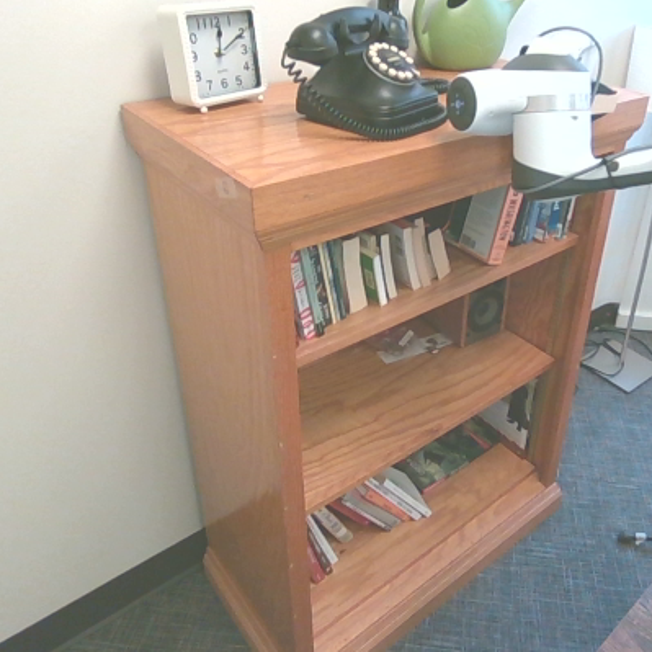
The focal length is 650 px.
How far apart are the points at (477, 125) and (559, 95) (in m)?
0.108
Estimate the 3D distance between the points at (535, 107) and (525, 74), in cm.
4.2
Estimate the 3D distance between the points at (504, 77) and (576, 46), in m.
0.163
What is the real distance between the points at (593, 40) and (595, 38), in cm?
0.5
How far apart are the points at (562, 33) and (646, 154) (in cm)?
27.3
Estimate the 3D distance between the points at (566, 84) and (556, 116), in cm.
3.9
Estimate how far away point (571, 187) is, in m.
0.792
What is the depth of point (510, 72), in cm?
80.8
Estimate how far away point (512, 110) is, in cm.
80.6
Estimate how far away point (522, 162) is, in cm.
81.5
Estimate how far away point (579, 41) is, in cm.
90.1
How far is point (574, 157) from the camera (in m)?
0.791
